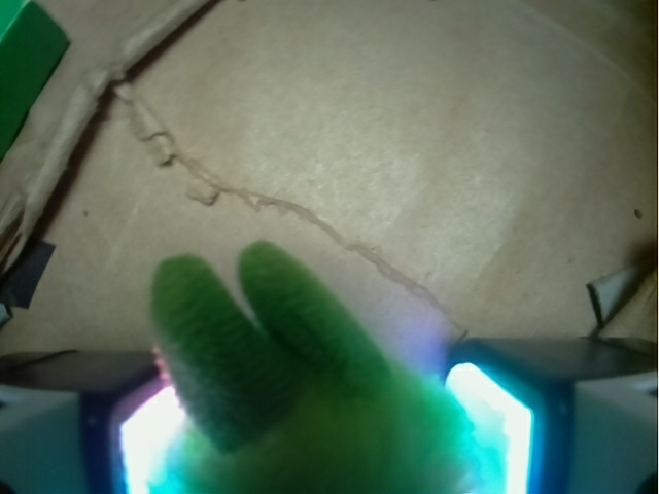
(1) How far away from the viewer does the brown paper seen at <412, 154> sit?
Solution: Around 8.9 centimetres
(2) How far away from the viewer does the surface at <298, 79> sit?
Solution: Around 9.2 centimetres
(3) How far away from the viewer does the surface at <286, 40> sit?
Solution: Around 9.2 centimetres
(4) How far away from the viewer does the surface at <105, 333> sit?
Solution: Around 7.9 centimetres
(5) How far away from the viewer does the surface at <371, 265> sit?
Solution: Around 7.9 centimetres
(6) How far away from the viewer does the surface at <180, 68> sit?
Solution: Around 9.3 centimetres
